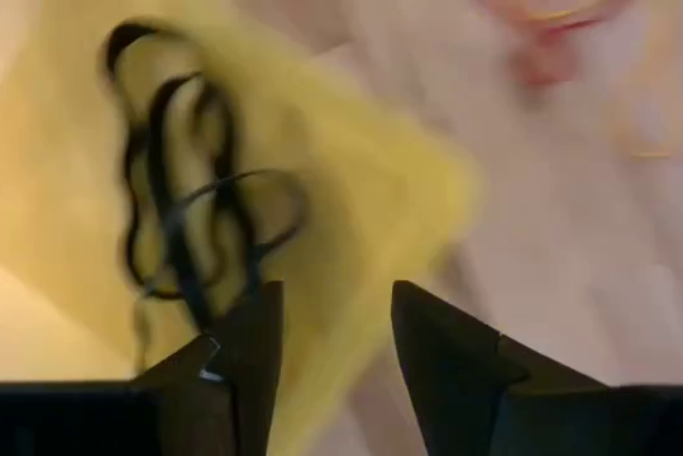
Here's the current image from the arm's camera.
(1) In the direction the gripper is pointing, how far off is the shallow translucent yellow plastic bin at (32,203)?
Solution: 12.3 cm.
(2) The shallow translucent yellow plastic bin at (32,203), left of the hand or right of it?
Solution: Left.
